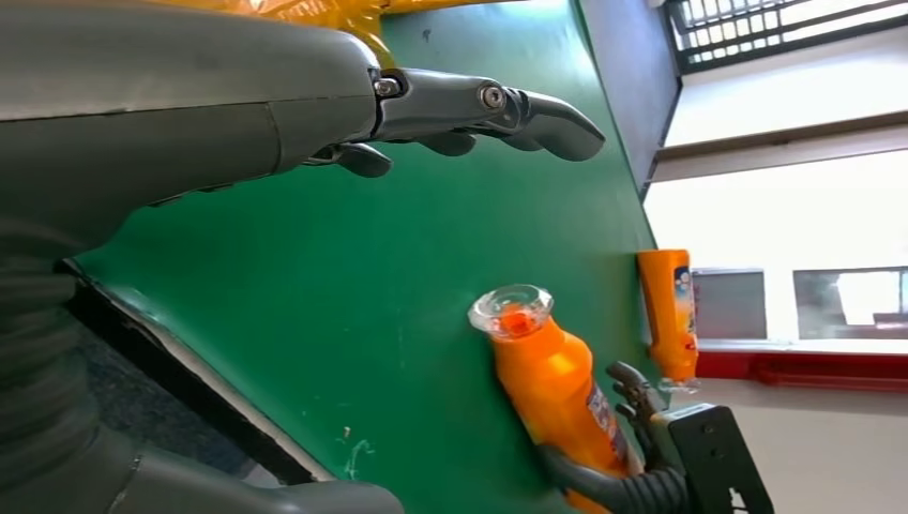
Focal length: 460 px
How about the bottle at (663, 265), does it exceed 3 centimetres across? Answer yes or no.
Yes
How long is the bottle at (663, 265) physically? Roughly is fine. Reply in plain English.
Approximately 18 centimetres.
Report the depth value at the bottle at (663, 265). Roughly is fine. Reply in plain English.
Roughly 56 centimetres from the viewpoint.
